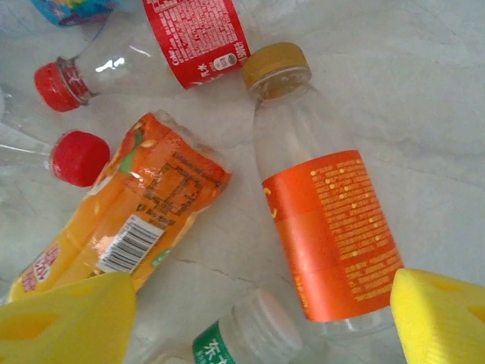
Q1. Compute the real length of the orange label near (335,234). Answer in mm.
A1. Roughly 75 millimeters.

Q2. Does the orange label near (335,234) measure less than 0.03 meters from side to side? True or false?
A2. false

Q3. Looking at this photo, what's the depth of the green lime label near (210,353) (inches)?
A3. Roughly 7.0 inches.

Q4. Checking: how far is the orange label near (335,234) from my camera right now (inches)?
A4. The camera is 6.4 inches from the orange label near (335,234).

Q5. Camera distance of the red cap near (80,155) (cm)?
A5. 19.7 centimeters, roughly.

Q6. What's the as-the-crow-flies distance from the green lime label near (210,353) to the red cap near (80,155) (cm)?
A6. Close to 13.0 centimeters.

